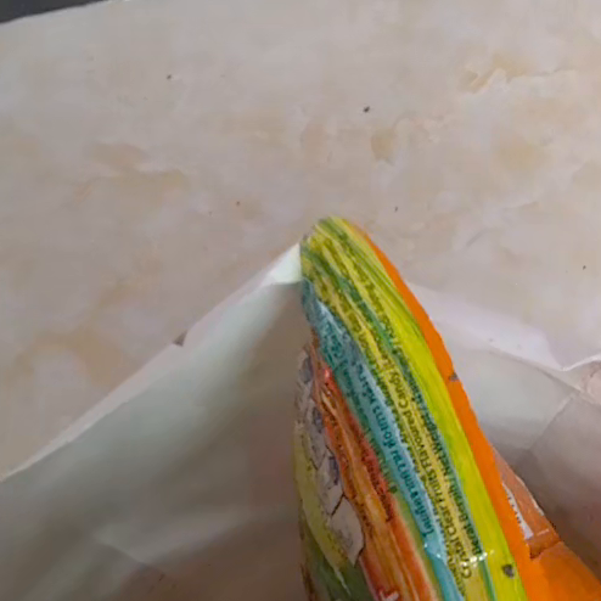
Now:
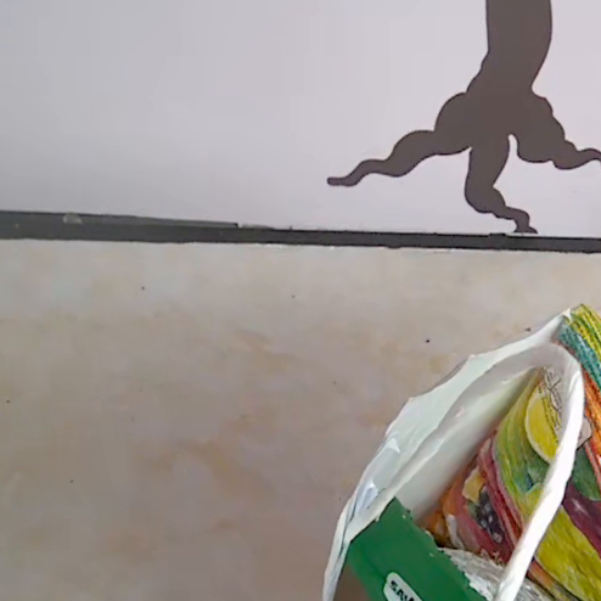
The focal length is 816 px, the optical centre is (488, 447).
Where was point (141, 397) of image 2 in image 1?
out of view
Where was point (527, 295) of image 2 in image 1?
[512, 1]
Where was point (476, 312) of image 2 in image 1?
[436, 46]
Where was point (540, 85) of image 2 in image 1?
out of view
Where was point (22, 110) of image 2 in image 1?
out of view
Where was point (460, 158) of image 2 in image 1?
out of view
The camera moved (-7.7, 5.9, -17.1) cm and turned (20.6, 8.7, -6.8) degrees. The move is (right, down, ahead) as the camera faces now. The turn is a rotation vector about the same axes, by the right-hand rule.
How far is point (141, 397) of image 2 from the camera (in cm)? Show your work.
Match in image 1: out of view, so can't triangulate
Estimated depth ≈ 53.8 cm
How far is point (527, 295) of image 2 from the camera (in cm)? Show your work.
Match in image 1: (512, 1)
Lens distortion: small, but non-square pixels can throw off triangulation
Estimated depth ≈ 68.7 cm
